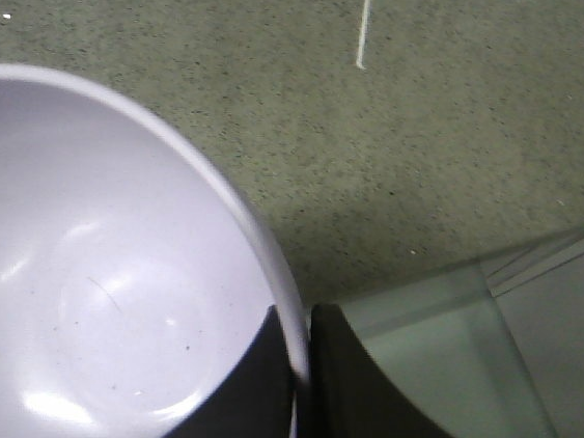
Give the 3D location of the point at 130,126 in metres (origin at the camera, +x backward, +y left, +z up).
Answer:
(-0.137, 0.042, 0.024)

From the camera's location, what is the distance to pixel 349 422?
72 mm

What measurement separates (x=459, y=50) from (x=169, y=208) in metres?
0.37

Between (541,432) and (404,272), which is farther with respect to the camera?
(541,432)

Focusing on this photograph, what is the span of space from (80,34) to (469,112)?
34.3 centimetres

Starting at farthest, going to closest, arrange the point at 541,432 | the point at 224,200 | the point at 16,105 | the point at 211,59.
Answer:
the point at 541,432 > the point at 211,59 > the point at 16,105 > the point at 224,200

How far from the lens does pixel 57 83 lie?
0.396 feet

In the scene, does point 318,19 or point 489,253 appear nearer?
point 489,253

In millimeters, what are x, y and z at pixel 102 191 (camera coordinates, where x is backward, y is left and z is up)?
(-157, 57, 8)

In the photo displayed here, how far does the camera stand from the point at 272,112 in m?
0.43

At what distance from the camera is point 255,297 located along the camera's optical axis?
14.4 cm

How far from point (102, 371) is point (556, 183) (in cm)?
36.2

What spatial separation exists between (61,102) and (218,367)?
0.09 m

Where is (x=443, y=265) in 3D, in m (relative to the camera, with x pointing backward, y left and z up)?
(-0.380, -0.112, -0.034)

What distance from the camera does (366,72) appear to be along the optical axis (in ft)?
1.45

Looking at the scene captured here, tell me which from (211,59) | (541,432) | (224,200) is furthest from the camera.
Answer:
(541,432)

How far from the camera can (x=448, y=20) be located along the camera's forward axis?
45.8 centimetres

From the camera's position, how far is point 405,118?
16.62 inches

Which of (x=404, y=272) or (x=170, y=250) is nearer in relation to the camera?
(x=170, y=250)

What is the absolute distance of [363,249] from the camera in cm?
38.4

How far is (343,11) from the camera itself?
1.524 feet

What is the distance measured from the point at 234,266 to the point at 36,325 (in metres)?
0.07

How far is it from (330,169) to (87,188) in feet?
0.88
